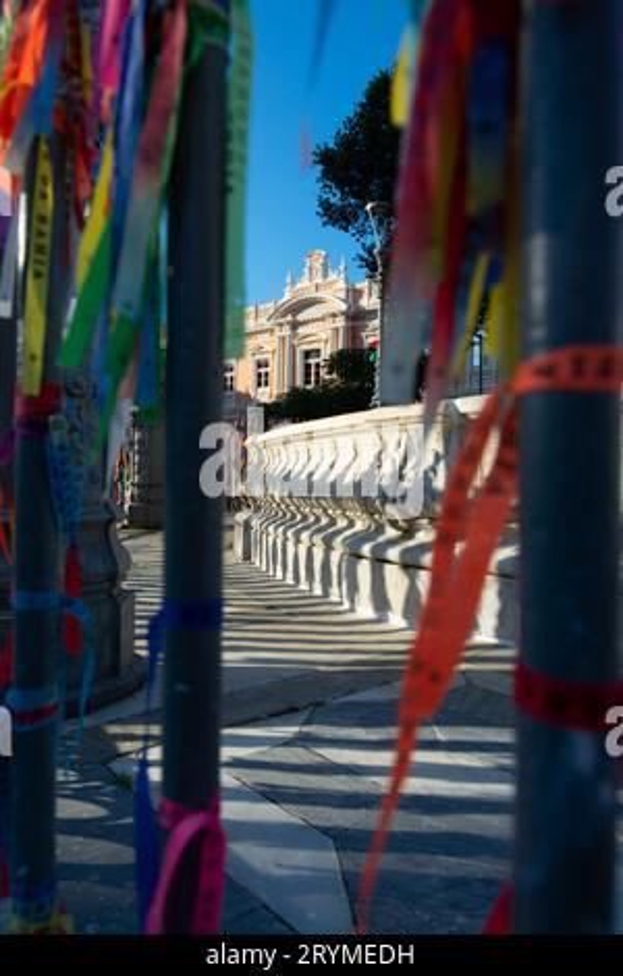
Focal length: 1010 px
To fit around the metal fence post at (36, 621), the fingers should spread 0.8 inches.
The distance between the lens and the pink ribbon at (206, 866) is 22.6 inches.
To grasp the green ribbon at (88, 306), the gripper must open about 0.6 inches.
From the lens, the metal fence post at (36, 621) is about 26.9 inches away.
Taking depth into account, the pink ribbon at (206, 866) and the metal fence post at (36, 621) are 8.2 inches apart.
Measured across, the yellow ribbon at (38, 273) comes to 0.5 inches.
